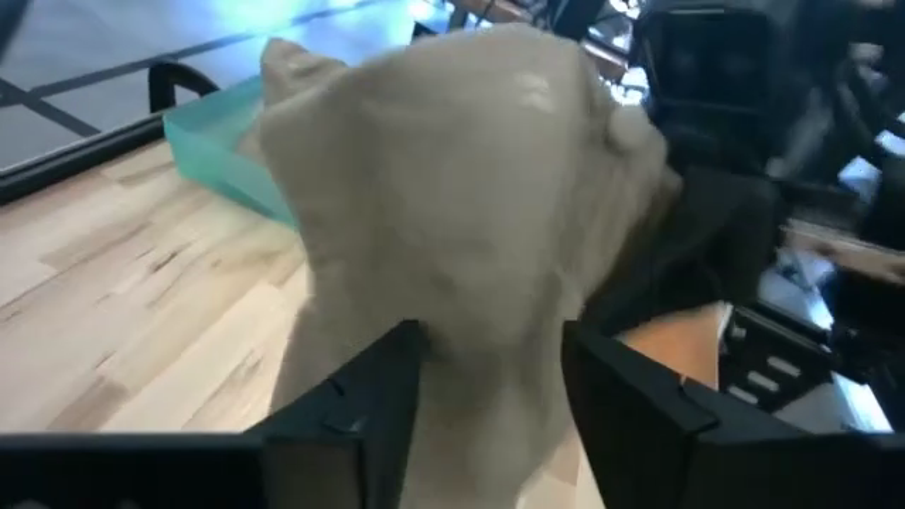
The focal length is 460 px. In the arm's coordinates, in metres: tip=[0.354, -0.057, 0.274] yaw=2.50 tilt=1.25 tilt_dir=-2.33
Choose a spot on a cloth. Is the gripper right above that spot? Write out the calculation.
Cloth: at (467, 255)
Going straight down, the gripper lands at: (460, 398)
Offset right in the picture ~ -0.009 m
Offset up in the picture ~ 0.019 m
Picture right, in the arm's axes = (cos(yaw), sin(yaw)) = (cos(2.50), sin(2.50)) = (-0.801, 0.598)
Picture up, in the arm's axes = (-sin(yaw), cos(yaw)) = (-0.598, -0.801)
Move = offset right * picture right + offset up * picture up = -0.009 * (-0.801, 0.598) + 0.019 * (-0.598, -0.801) = (-0.004, -0.021) m
Goal = tip + move = (0.354, -0.057) + (-0.004, -0.021) = (0.350, -0.078) m
Length of the move = sqrt((-0.004)**2 + (-0.021)**2) = 0.021 m
Lined up (within 0.02 m)? 0.021 >= 0.02, so no
